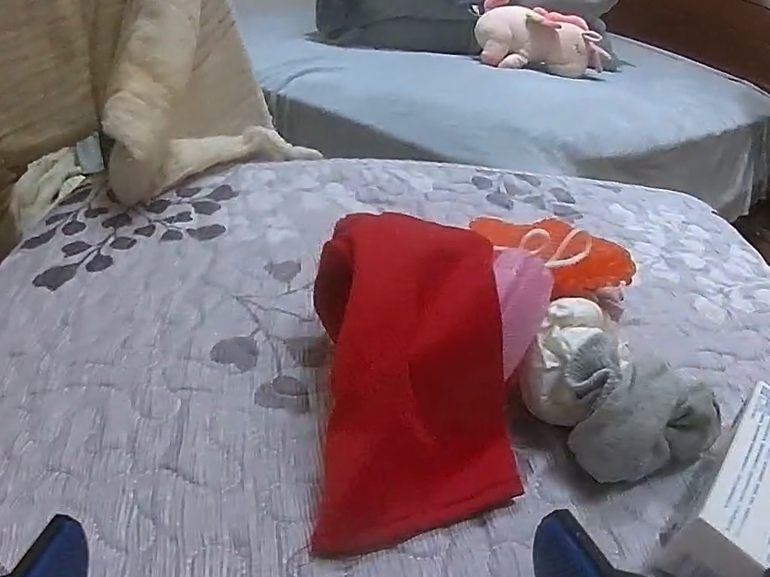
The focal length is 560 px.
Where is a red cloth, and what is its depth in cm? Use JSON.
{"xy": [410, 393], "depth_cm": 18.3}
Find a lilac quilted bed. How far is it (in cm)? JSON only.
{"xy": [163, 427], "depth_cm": 22.6}
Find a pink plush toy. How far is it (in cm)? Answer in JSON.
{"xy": [539, 38], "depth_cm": 102.3}
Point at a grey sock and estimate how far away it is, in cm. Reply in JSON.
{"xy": [641, 418], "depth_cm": 17.8}
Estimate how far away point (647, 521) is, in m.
0.184
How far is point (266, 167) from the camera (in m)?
0.432
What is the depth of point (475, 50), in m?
1.188
